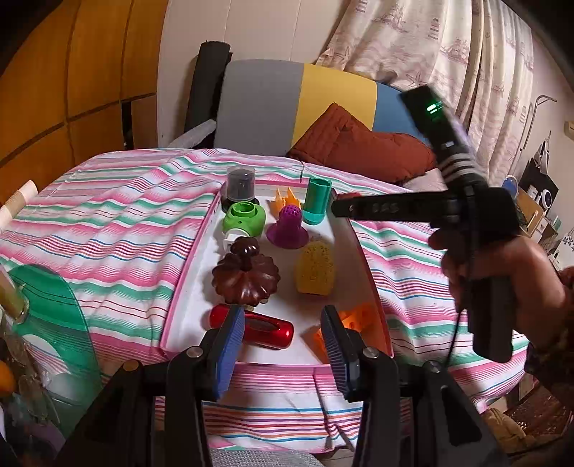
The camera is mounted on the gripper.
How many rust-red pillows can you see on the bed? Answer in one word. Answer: One
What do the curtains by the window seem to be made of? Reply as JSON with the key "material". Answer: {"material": "fabric"}
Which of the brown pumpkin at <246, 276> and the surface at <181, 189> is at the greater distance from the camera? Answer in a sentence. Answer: Comparing the brown pumpkin at <246, 276> with the surface at <181, 189>, the object at greater depth is the surface at <181, 189>.
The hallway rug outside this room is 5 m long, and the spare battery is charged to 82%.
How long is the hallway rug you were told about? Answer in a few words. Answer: 5 m long
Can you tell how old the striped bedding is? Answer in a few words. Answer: No, I can't tell its age.
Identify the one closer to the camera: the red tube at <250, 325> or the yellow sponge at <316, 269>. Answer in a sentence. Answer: Comparing the red tube at <250, 325> with the yellow sponge at <316, 269>, the nearer to the camera is the red tube.
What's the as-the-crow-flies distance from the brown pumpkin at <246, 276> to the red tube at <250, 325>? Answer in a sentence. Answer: Measured in 3D, the distance from the brown pumpkin at <246, 276> to the red tube at <250, 325> is 43 mm.
